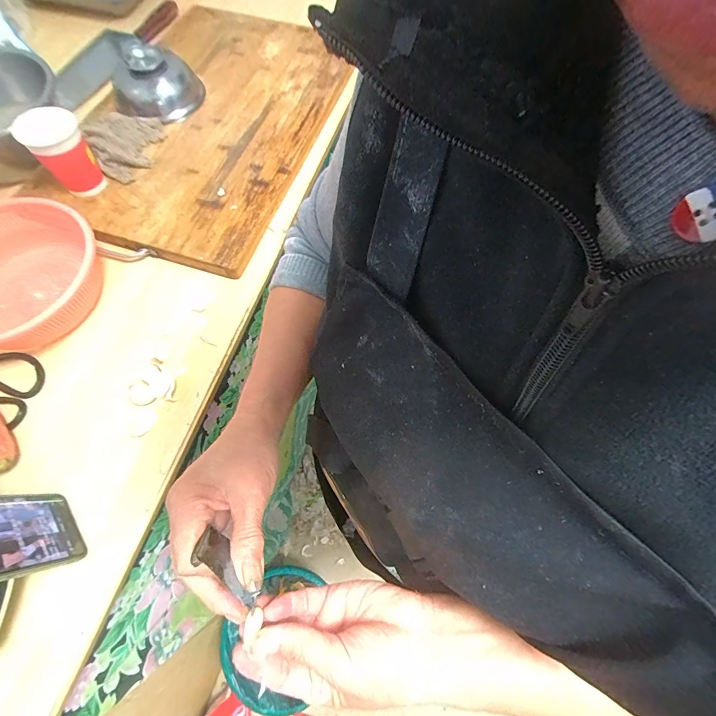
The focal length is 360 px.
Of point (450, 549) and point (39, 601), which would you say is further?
point (39, 601)

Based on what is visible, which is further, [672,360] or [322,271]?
[322,271]

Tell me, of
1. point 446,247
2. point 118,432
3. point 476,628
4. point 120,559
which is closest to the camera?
point 446,247

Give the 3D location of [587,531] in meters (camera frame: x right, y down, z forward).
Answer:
(0.097, 0.074, 0.155)

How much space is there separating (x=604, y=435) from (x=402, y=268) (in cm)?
11.1

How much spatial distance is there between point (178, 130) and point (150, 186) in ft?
0.395

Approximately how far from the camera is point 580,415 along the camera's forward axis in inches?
5.31

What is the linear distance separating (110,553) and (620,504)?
452 millimetres

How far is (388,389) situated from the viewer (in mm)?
204

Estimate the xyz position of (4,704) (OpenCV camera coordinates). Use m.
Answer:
(-0.312, 0.306, 0.319)

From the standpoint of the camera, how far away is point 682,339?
0.107 m

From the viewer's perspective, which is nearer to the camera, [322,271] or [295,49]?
[322,271]

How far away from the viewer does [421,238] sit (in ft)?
0.578

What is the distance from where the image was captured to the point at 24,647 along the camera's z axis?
33.9 cm

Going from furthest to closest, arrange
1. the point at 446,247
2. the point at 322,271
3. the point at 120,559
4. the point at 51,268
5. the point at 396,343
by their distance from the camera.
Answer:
1. the point at 51,268
2. the point at 120,559
3. the point at 322,271
4. the point at 396,343
5. the point at 446,247

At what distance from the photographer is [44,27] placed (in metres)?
0.841

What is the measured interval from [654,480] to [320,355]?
7.33 inches

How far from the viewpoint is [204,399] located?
1.440 feet

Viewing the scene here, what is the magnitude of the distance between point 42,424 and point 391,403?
1.503 ft

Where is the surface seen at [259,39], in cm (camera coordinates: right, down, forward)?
(-18.5, -60.1, 68.7)

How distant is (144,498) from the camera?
0.396 metres

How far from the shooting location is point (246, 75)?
2.101 ft

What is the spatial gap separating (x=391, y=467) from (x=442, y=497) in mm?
33
